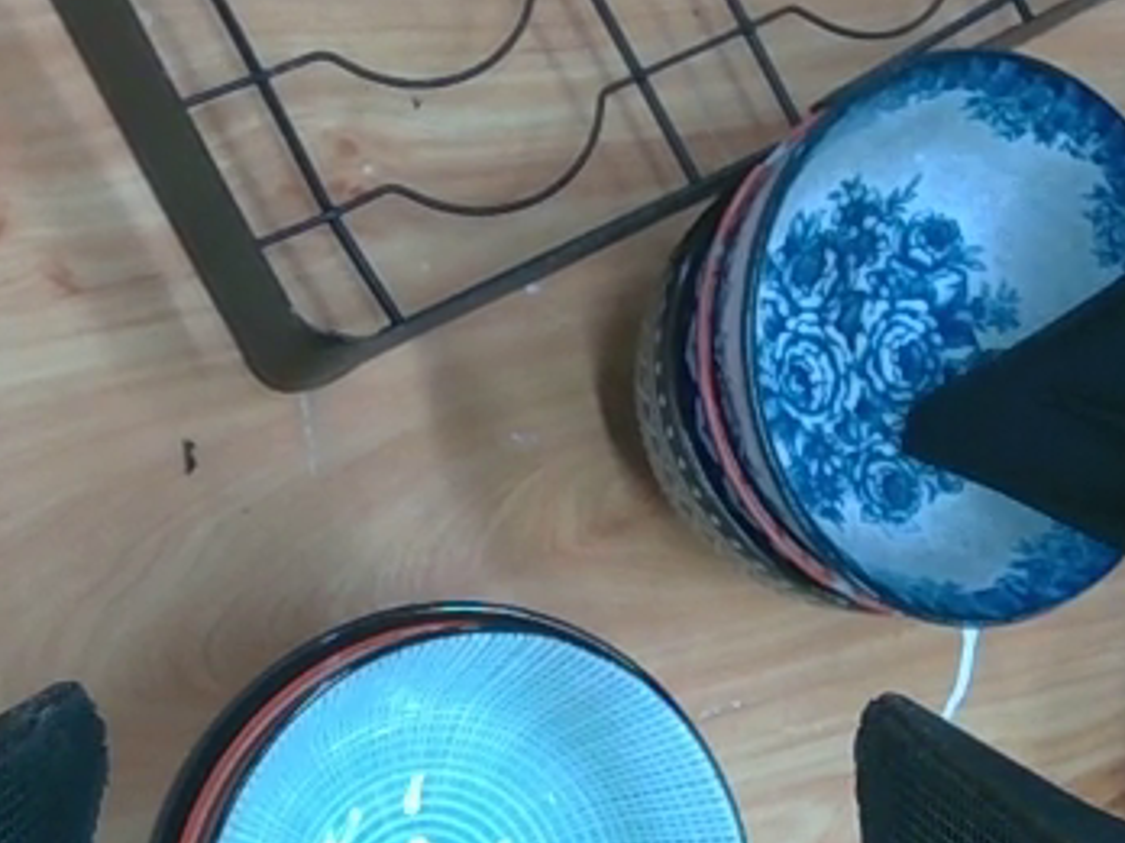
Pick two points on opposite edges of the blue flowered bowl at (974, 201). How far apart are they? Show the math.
Real size ≈ 11.6 cm
Edge pixels: (892, 601), (996, 56)
Size in the image = √((996 - 892)² + (601 - 56)²) = 555 px
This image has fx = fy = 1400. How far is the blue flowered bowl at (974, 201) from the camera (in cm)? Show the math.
Depth = focal length × real size / size in the image = 1400 × 11.6 / 555 = 29.3 cm
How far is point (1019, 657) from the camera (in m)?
0.400
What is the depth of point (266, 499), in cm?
33.4
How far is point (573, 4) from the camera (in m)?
0.377
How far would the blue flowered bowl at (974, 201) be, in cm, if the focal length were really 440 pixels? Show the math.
Depth = focal length × real size / size in the image = 440 × 11.6 / 555 = 9.2 cm
